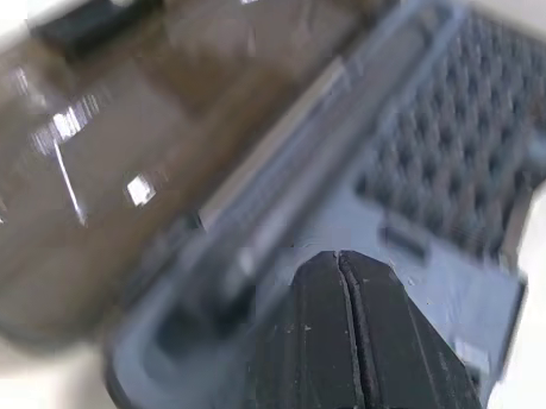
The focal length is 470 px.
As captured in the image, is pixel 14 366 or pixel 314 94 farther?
pixel 314 94

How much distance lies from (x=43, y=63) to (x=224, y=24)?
0.072 m

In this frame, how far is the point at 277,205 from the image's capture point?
12.2cm

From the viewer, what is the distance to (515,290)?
0.116 meters

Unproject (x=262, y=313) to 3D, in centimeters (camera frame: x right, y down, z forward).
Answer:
(-0.2, 2.5, 10.5)

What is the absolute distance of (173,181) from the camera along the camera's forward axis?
5.90 inches

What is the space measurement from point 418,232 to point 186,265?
61 millimetres

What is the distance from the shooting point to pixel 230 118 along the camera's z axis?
16.9cm

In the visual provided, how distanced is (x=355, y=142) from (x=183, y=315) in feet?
0.239

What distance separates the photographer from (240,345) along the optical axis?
10.1 cm

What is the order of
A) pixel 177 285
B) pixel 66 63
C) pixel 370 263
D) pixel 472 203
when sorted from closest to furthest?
pixel 370 263 < pixel 177 285 < pixel 472 203 < pixel 66 63

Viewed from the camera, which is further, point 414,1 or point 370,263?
point 414,1

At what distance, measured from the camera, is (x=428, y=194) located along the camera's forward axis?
0.434ft

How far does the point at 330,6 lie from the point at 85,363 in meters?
0.182

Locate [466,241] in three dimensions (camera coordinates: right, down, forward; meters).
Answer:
(0.052, 0.010, 0.124)

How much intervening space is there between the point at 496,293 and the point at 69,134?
0.453 ft

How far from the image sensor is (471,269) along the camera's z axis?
119 mm

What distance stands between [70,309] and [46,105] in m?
0.079

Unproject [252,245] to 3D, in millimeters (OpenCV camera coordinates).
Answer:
(-5, 10, 113)

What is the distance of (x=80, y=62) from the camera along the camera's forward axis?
177 millimetres

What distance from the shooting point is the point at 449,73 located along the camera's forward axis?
172mm

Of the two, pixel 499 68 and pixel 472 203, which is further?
pixel 499 68

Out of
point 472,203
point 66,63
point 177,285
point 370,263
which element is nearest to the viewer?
point 370,263
